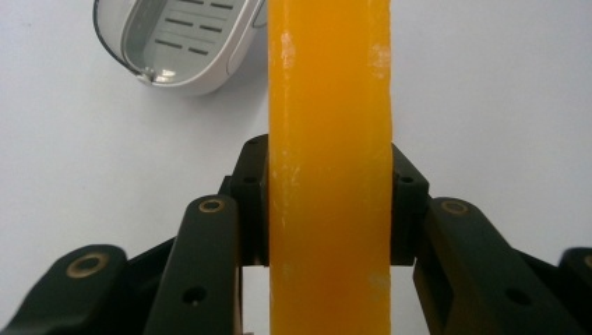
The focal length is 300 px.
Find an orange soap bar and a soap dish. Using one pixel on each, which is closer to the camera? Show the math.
Orange soap bar: pixel (330, 161), depth ≈ 7.7 cm
Soap dish: pixel (178, 42), depth ≈ 19.8 cm
Comparison: 7.7 < 19.8
Closer: orange soap bar
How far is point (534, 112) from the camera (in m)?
0.202
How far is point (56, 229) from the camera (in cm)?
21.9
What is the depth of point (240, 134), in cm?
21.5
